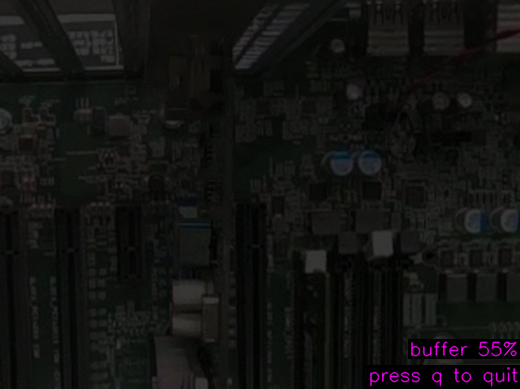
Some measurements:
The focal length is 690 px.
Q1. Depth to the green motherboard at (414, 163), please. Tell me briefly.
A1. The green motherboard at (414, 163) lies at roughly 248 mm from the camera.

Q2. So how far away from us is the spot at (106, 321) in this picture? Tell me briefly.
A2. The spot at (106, 321) lies at roughly 230 mm from the camera.

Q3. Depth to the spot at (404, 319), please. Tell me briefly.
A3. The camera sees the spot at (404, 319) at a depth of 244 mm.

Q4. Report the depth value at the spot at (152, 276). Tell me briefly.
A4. The camera sees the spot at (152, 276) at a depth of 233 mm.

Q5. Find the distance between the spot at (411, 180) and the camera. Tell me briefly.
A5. The depth of the spot at (411, 180) is 247 mm.

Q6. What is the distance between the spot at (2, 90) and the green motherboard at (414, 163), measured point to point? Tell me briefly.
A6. The distance separating the spot at (2, 90) and the green motherboard at (414, 163) is roughly 143 mm.

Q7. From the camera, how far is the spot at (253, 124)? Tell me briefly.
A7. The camera is separated from the spot at (253, 124) by 239 mm.

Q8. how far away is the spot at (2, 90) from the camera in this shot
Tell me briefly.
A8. The range from the camera to the spot at (2, 90) is 224 mm.

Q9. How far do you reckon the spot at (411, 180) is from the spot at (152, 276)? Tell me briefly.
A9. The real-world distance between the spot at (411, 180) and the spot at (152, 276) is approximately 94 mm.

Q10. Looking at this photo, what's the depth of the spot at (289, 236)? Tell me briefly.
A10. The distance between the lens and the spot at (289, 236) is 241 mm.

